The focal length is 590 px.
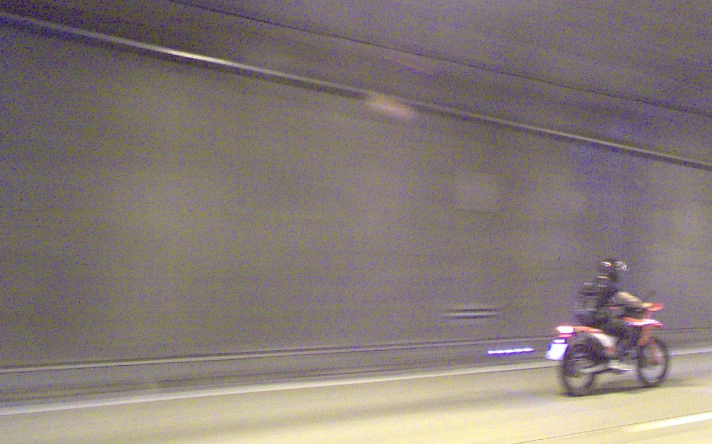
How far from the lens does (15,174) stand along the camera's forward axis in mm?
8059

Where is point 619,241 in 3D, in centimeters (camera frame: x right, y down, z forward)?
(610, 43, 1334)

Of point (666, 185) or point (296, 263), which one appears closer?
point (296, 263)

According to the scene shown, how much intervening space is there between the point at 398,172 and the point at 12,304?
20.3 feet

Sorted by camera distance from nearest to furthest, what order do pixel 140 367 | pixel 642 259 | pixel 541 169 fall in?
pixel 140 367 → pixel 541 169 → pixel 642 259

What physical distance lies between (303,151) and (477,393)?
16.1 feet

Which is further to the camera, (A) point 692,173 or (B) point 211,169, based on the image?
(A) point 692,173

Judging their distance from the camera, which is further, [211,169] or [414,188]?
[414,188]

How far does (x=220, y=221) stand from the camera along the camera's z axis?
30.3 ft

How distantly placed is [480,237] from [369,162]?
8.95 feet

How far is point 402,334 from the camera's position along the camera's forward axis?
1054cm

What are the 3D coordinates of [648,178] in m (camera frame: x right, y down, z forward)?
(7.00, -1.01, 13.87)

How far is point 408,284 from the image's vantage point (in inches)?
420

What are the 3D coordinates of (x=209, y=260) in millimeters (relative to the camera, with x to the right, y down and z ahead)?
(-2193, 563, 9122)

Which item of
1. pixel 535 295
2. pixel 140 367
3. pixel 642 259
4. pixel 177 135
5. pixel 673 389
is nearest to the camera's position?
pixel 535 295

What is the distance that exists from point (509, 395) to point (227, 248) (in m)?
4.72

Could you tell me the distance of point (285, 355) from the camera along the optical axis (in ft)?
30.9

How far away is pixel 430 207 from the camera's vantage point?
36.1 feet

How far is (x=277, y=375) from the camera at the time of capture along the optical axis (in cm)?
837

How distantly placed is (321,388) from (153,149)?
13.5 feet

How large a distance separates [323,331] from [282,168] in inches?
104

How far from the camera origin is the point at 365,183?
10425 mm

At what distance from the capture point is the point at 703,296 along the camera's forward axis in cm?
1474
